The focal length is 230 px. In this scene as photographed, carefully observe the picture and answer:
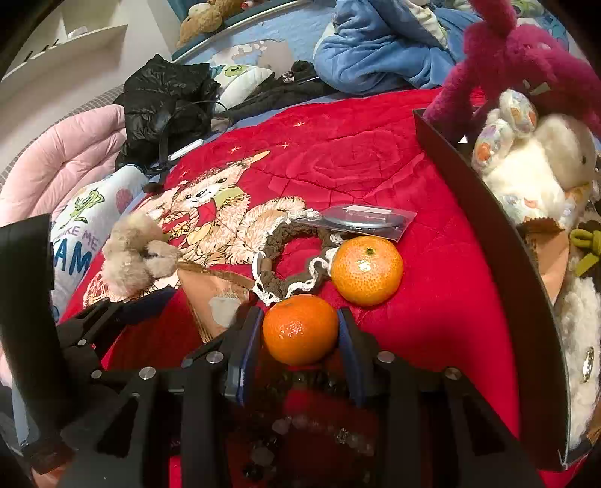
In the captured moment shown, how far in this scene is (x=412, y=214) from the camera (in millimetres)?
154

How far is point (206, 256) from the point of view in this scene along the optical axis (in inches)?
7.75

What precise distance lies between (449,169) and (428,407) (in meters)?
0.168

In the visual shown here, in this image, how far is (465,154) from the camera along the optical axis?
0.171 m

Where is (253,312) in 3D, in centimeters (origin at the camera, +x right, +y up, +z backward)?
(-2.3, -2.9, -11.2)

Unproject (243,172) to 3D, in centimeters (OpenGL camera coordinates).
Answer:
(-8.1, 11.9, -31.1)

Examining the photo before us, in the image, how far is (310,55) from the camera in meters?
0.758

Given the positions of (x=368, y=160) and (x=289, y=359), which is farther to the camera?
(x=368, y=160)

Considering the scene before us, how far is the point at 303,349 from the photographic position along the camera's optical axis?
97 mm

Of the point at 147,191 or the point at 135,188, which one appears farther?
the point at 135,188

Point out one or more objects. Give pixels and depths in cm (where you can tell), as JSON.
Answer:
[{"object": "black box", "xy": [488, 225], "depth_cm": 9.8}, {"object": "pink quilt", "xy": [60, 161]}, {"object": "red blanket", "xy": [357, 150], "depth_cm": 24.9}, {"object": "white plush", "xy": [533, 165]}, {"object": "pink plush", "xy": [526, 56]}, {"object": "bagged disc", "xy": [361, 222], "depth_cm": 14.1}]

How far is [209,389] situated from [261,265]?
0.329ft

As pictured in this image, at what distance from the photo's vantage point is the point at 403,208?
0.162 meters

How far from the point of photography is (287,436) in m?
0.081

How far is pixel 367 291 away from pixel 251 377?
0.067 metres

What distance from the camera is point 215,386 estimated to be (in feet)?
0.212

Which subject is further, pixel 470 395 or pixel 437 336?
pixel 437 336

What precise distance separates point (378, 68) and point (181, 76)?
0.841 metres
